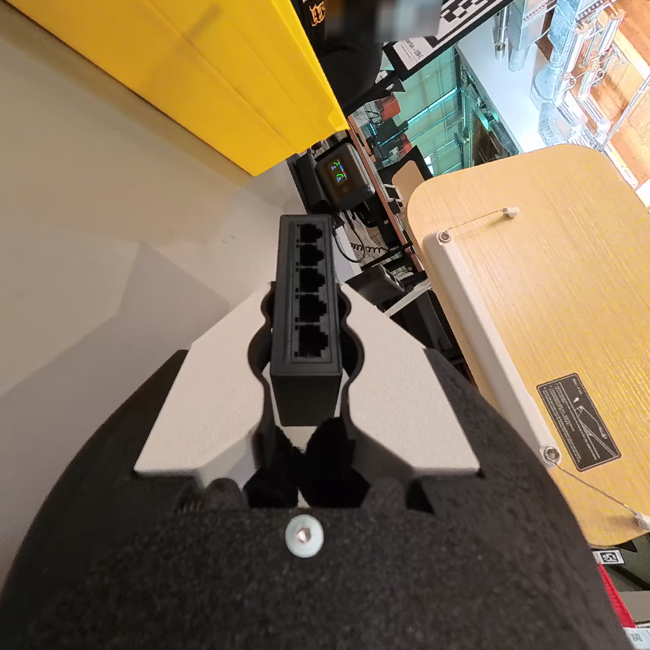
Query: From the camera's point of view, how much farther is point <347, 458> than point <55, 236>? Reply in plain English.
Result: 7.5 centimetres farther.
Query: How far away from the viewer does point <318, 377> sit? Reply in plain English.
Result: Somewhere near 10.1 centimetres.
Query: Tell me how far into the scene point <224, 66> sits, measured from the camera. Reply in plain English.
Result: 19.6 centimetres from the camera.
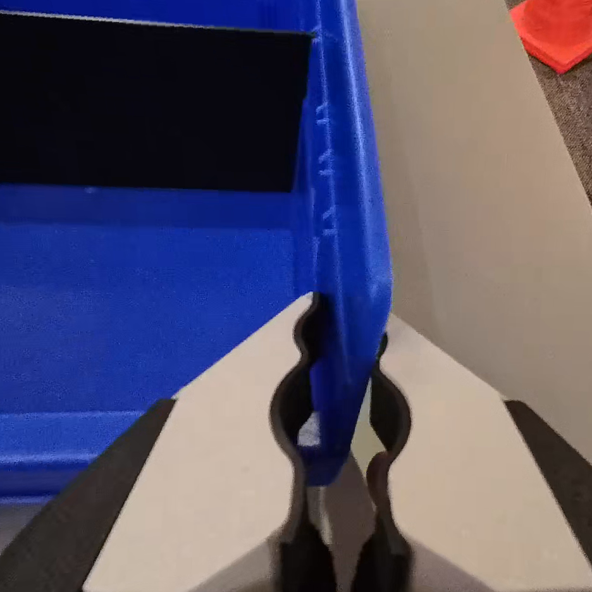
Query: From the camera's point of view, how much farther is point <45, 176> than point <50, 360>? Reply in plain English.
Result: 4.6 centimetres farther.
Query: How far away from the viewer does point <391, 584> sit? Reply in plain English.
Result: Somewhere near 6.9 centimetres.
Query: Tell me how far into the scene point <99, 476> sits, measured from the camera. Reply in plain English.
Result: 8.0 centimetres from the camera.
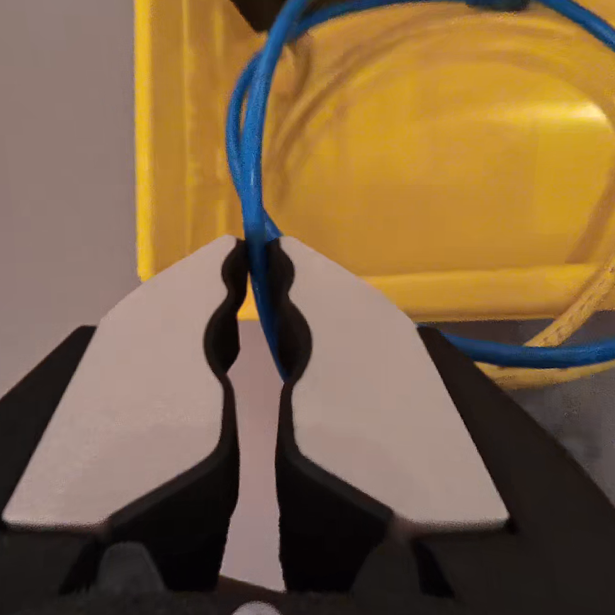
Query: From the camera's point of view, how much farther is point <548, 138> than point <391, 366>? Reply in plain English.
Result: 14.3 centimetres farther.
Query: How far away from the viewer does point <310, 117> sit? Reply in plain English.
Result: Somewhere near 25.7 centimetres.
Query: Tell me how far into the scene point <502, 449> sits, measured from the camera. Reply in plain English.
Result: 7.6 centimetres from the camera.
